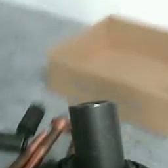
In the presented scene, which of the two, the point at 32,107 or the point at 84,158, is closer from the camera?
the point at 84,158

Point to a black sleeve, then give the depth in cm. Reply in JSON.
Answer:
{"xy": [96, 141], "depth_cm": 11.5}

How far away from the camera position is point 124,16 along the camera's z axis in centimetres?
49.5

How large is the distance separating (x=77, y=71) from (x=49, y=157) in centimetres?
9.5

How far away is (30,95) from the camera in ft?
1.16

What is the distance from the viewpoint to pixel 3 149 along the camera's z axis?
0.910 ft

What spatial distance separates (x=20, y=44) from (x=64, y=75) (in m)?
0.16

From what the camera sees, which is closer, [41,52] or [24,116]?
[24,116]

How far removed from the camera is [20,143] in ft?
0.90

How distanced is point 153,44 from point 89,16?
15.3 centimetres

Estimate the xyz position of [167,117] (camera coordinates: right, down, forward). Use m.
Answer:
(0.083, 0.033, 0.287)

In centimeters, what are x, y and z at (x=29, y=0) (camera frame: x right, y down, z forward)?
(-10.0, -15.3, 58.2)

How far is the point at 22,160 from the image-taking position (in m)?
0.26

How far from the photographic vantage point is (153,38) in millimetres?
418

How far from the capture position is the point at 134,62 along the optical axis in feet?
1.41

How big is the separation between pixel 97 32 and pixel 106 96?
0.14 meters

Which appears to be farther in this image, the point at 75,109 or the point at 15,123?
the point at 15,123

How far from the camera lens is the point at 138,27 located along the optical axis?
42.3 cm
